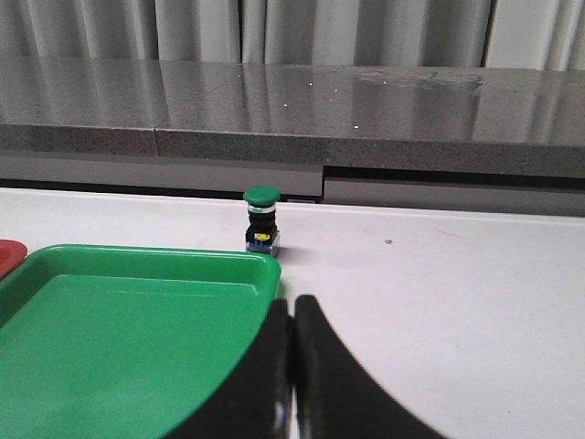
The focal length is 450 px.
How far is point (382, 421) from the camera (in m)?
0.064
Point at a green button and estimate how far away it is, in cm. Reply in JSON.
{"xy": [259, 196], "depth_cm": 45.3}
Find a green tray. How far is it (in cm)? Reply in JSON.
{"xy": [121, 337], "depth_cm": 37.4}
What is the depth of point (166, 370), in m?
0.342
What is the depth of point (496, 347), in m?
0.364
